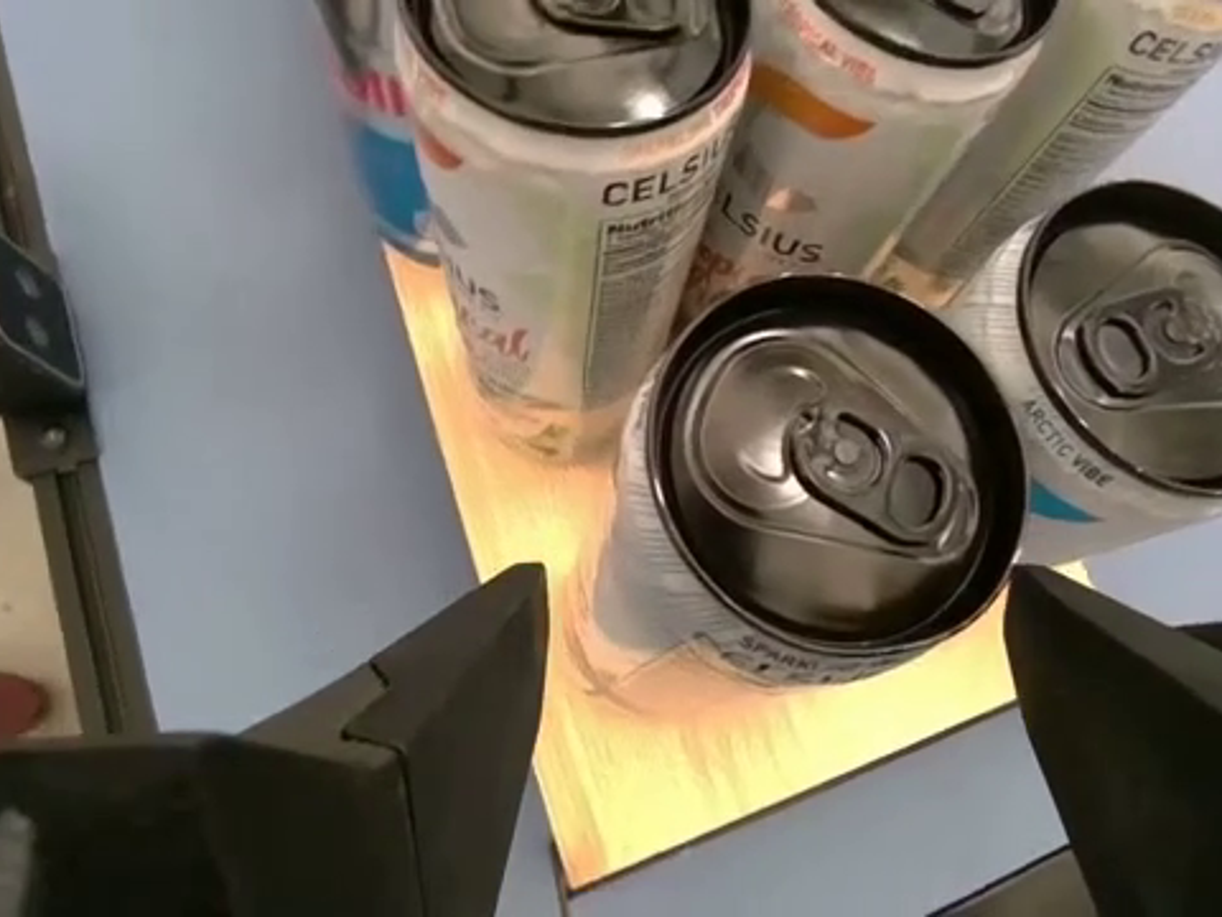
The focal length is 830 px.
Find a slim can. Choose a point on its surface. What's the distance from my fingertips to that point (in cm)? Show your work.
Where the fingertips would meet: pixel (790, 602), depth: about 10.9 cm
Slim can: pixel (1134, 319), depth: about 12.5 cm
Forward = object depth - fingertip depth = 12.5 - 10.9 = 1.6 cm
Right of the fingertips: about 5.4 cm
Down from the fingertips: about -4.0 cm
Distance = sqrt(forward^2 + right^2 + down^2) = sqrt(1.6^2 + 5.4^2 + (-4.0)^2) = 6.9 cm
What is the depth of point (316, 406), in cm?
28.1
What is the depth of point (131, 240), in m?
0.284
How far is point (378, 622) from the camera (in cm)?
27.0
